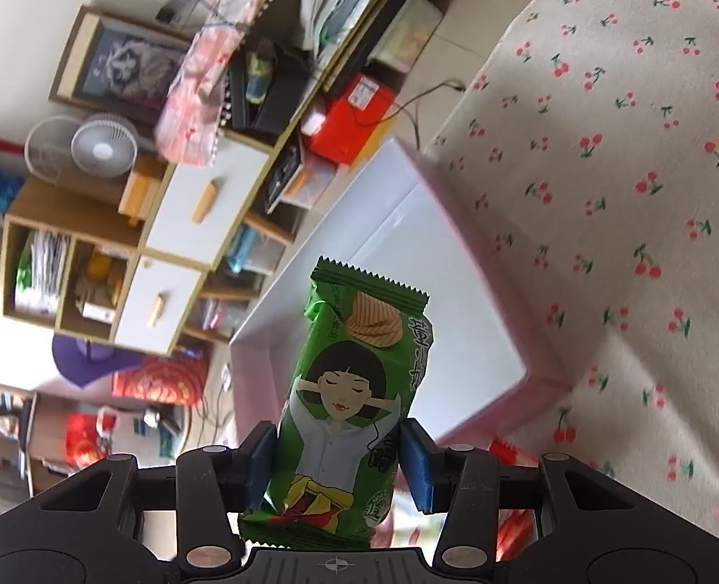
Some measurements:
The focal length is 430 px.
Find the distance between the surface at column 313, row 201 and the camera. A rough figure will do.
114 cm

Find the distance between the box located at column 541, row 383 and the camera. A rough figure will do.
16 cm

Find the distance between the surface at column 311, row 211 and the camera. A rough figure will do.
116 cm

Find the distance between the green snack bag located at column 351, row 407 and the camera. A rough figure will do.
12 cm

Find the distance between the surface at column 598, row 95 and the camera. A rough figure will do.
20 cm

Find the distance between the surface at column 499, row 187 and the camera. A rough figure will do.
25 cm

